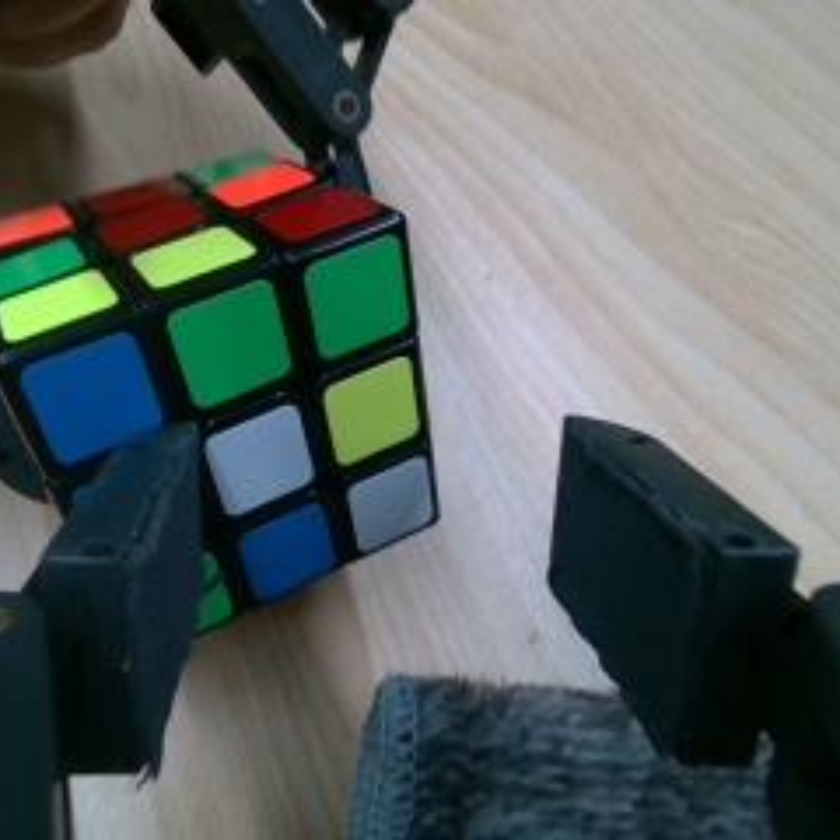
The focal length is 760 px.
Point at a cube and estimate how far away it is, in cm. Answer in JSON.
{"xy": [194, 295], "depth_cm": 9.9}
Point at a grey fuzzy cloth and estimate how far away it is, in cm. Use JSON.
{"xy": [509, 761], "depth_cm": 10.2}
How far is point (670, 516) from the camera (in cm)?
7.6
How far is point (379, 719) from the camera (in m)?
0.10
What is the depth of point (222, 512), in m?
0.12
